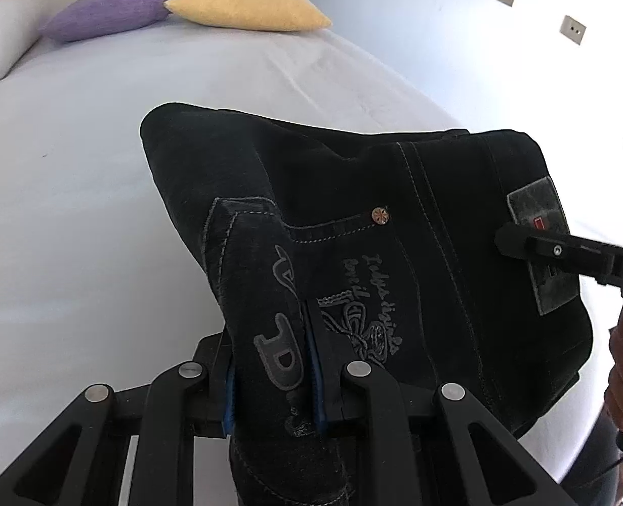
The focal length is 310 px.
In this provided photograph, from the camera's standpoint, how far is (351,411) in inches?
2.78

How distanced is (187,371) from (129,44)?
835 millimetres

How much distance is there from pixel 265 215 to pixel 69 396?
21.7 cm

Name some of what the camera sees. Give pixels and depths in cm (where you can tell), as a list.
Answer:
- yellow pillow [248, 4]: 59.3 cm
- purple pillow [101, 12]: 49.1 cm
- black jeans [425, 227]
- grey label [543, 223]
- white bed [30, 207]: 25.2 cm

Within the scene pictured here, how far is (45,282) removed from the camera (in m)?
0.215

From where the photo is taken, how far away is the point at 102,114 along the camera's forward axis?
0.372 meters

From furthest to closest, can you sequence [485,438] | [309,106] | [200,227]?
[309,106], [200,227], [485,438]

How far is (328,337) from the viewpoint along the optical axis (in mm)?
100

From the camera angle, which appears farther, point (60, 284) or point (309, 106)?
point (309, 106)

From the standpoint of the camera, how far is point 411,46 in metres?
1.358

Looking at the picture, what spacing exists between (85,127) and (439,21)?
62.14 inches

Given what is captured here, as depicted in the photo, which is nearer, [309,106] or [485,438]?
[485,438]

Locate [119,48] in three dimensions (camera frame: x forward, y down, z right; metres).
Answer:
(0.533, -0.499, -0.459)

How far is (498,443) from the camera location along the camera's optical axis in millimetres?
52

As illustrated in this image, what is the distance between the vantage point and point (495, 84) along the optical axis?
1035 mm

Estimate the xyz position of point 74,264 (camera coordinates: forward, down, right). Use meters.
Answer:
(0.236, 0.015, -0.224)

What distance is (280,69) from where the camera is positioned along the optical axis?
0.552 metres

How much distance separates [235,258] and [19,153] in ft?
1.518
